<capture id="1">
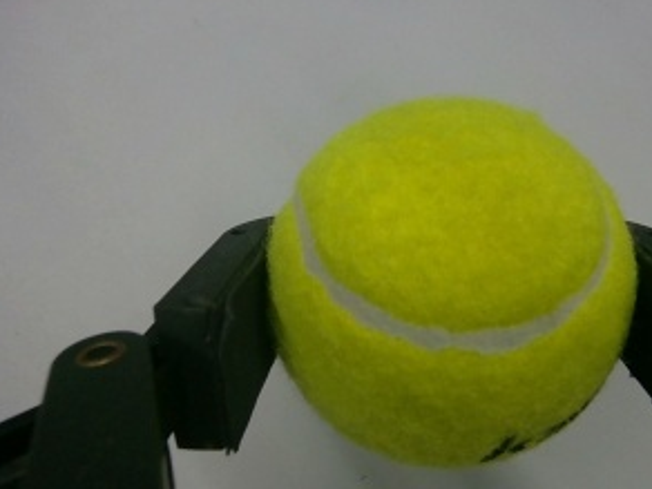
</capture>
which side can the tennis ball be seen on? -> right
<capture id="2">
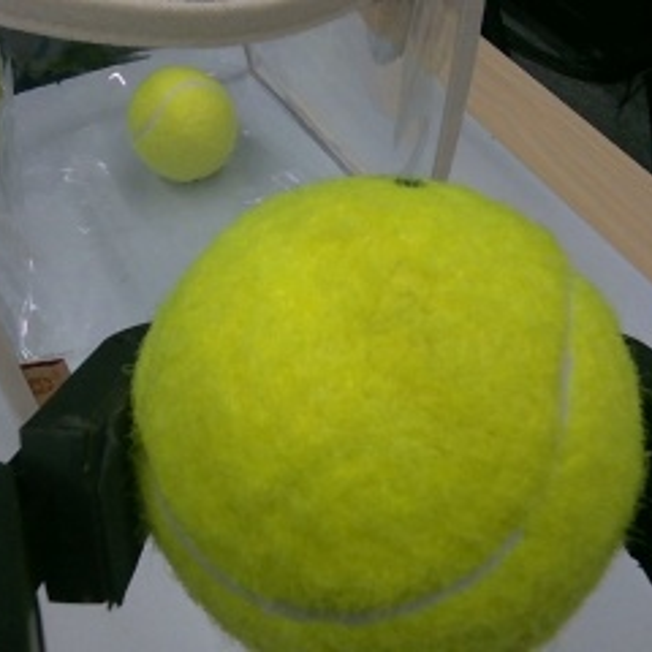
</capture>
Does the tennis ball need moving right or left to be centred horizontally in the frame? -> right
